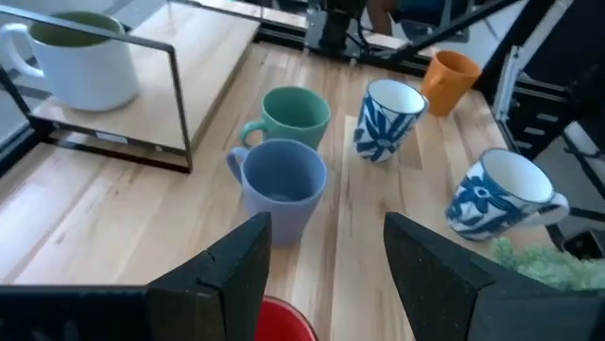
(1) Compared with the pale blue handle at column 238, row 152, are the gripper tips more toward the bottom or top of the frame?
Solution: bottom
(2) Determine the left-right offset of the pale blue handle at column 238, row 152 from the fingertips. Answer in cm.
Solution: 8.3 left
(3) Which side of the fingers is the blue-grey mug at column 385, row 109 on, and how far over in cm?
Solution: 9.5 right
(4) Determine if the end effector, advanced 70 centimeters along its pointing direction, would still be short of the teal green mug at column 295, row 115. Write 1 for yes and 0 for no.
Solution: 0
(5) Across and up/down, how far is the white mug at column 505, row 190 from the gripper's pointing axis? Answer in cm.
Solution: 20.9 right; 7.7 down
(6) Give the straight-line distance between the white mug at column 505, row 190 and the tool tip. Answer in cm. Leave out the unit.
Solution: 30.7
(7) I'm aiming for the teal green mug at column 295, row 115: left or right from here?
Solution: left
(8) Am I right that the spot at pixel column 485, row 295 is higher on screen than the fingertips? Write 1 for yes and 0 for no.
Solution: 0
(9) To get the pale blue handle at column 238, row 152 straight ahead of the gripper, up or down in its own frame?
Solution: down
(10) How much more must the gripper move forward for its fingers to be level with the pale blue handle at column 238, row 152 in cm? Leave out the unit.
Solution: 22.8
